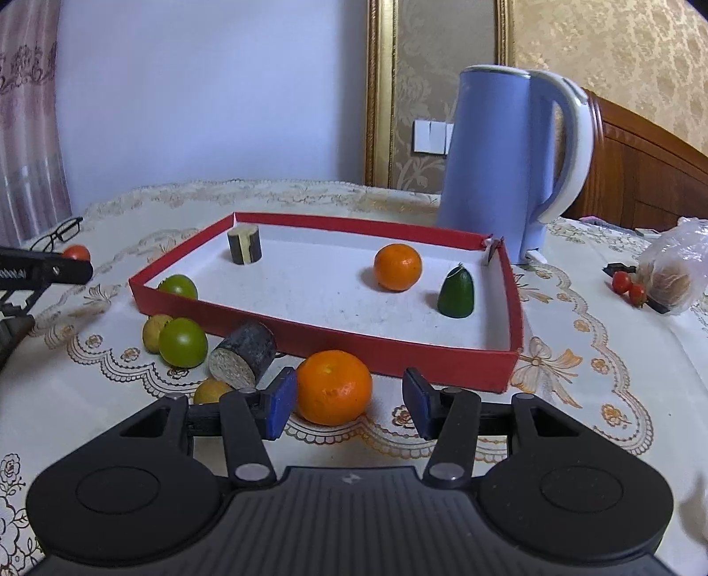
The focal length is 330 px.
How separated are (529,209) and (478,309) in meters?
0.150

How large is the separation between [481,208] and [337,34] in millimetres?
788

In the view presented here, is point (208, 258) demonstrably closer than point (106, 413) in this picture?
No

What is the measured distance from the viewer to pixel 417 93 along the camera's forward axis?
754 millimetres

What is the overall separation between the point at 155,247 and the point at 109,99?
984 millimetres

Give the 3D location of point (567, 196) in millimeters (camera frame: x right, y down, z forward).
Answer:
(223, -102, 278)

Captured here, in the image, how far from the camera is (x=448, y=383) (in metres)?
0.200

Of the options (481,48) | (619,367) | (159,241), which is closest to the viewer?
(619,367)

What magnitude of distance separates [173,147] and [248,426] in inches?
45.22

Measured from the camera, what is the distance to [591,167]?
0.742 meters

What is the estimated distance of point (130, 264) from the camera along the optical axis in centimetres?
35.0

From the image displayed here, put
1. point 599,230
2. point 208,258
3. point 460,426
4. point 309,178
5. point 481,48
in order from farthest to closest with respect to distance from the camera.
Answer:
point 309,178 → point 481,48 → point 599,230 → point 208,258 → point 460,426

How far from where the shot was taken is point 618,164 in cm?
73.5

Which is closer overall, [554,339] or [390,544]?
[390,544]

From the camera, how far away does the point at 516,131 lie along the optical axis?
0.294 m

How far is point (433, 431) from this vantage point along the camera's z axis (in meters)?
0.092

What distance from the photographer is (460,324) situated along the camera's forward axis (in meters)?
0.259

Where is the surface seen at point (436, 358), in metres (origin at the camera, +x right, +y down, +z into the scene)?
(0.051, 0.037, 0.191)

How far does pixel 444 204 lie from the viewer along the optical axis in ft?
1.328

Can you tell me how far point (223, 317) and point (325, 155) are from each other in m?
0.841

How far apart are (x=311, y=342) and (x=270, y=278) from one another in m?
0.130

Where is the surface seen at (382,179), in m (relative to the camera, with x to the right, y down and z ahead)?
(0.087, -0.319, 0.869)

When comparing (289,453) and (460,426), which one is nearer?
(460,426)
